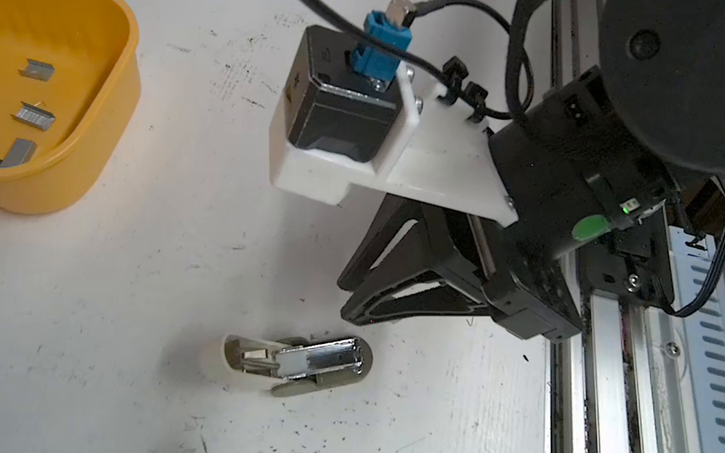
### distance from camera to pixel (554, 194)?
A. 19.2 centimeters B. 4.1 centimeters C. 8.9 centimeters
A

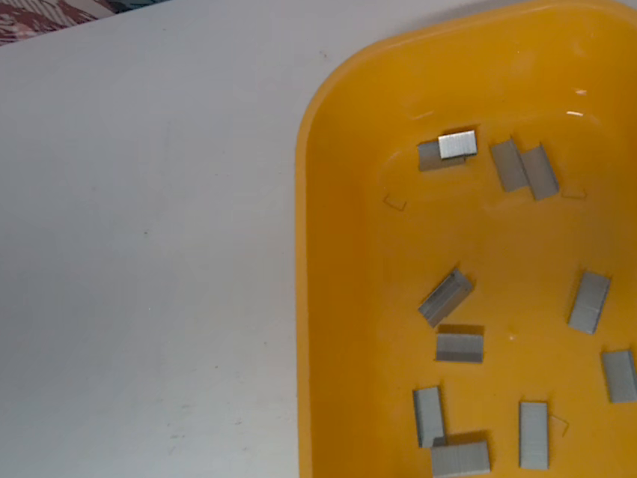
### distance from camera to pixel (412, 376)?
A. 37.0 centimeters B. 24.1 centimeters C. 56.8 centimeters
B

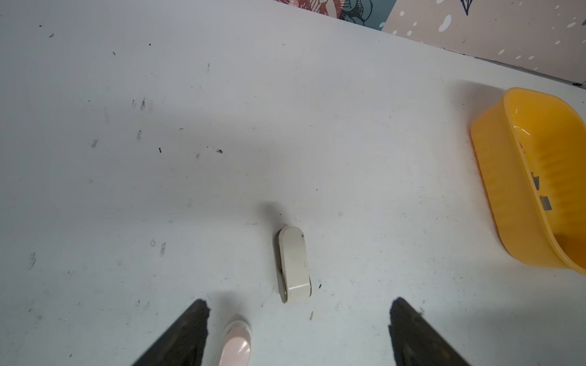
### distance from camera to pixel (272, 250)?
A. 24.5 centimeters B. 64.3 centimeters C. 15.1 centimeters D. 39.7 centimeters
A

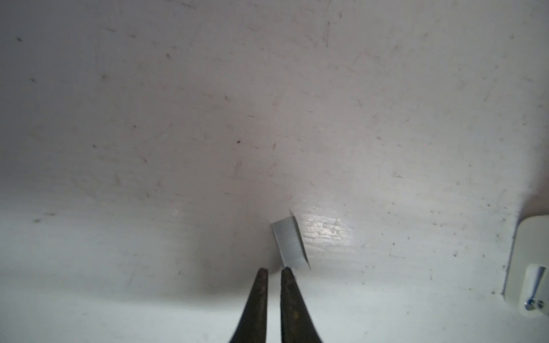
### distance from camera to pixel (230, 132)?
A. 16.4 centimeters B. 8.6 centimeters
B

